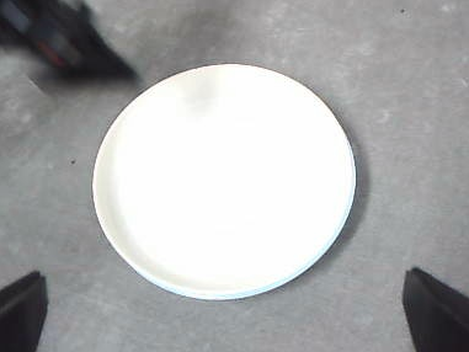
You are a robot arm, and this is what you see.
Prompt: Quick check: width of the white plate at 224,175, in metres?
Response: 0.201 metres

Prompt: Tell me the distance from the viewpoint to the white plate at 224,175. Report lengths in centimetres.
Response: 45.9 centimetres

